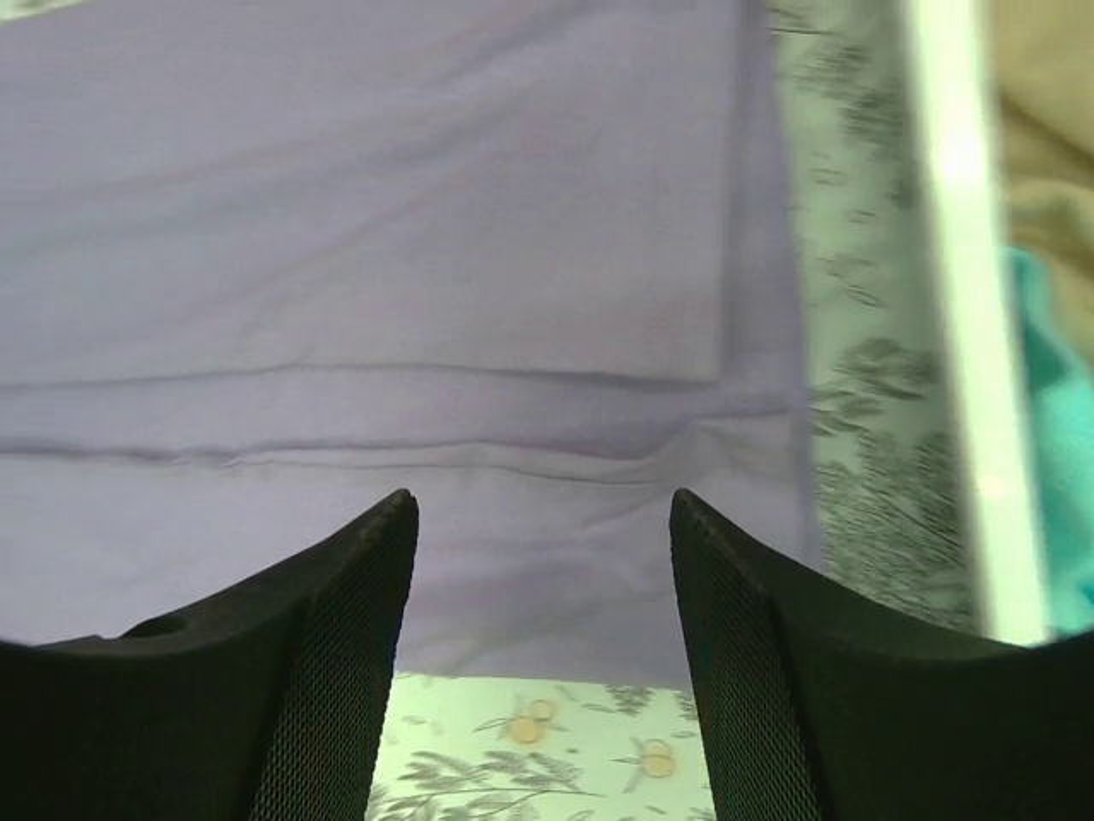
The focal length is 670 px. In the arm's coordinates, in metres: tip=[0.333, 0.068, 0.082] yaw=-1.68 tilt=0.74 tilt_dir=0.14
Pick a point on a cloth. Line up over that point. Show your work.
Cloth: pixel (1057, 375)
Where the gripper would land: (591, 445)
Offset right in the picture ~ 0.094 m
Offset up in the picture ~ 0.031 m
Picture right, in the arm's axes = (cos(yaw), sin(yaw)) = (cos(-1.68), sin(-1.68)) = (-0.109, -0.994)
Picture up, in the arm's axes = (-sin(yaw), cos(yaw)) = (0.994, -0.109)
Move = offset right * picture right + offset up * picture up = 0.094 * (-0.109, -0.994) + 0.031 * (0.994, -0.109) = (0.021, -0.097) m
New position = tip + move = (0.333, 0.068) + (0.021, -0.097) = (0.354, -0.029) m
Distance to move = sqrt(0.021**2 + (-0.097)**2) = 0.099 m
Already lined up (within 0.02 m)? 0.099 >= 0.02, so no
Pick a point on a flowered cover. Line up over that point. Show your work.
Flowered cover: pixel (472, 748)
Where the gripper would land: (591, 445)
Offset right in the picture ~ -0.043 m
Offset up in the picture ~ -0.116 m
Picture right, in the arm's axes = (cos(yaw), sin(yaw)) = (cos(-1.68), sin(-1.68)) = (-0.109, -0.994)
Picture up, in the arm's axes = (-sin(yaw), cos(yaw)) = (0.994, -0.109)
Move = offset right * picture right + offset up * picture up = -0.043 * (-0.109, -0.994) + (-0.116) * (0.994, -0.109) = (-0.111, 0.055) m
New position = tip + move = (0.333, 0.068) + (-0.111, 0.055) = (0.222, 0.123) m
Distance to move = sqrt((-0.111)**2 + 0.055**2) = 0.124 m
Already lined up (within 0.02 m)? 0.124 >= 0.02, so no
